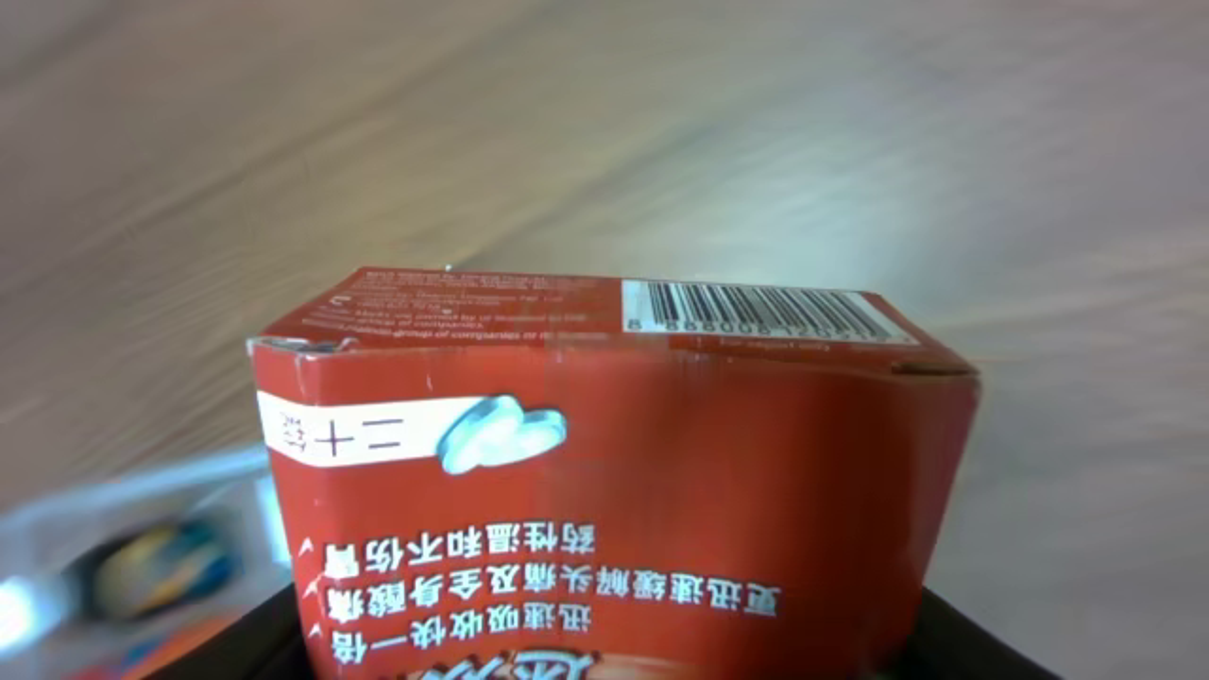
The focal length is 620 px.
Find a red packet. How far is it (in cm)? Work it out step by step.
Pixel: (614, 471)
Edge pixels: (274, 474), (954, 474)
Span in pixels = 954 - 274 = 680 px
Physical span ≈ 6.6 cm
Depth = focal length · physical span / span in pixels = 620 · 6.6 / 680 = 6.0 cm
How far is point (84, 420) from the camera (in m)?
0.452
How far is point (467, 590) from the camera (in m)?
0.062
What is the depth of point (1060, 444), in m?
0.251
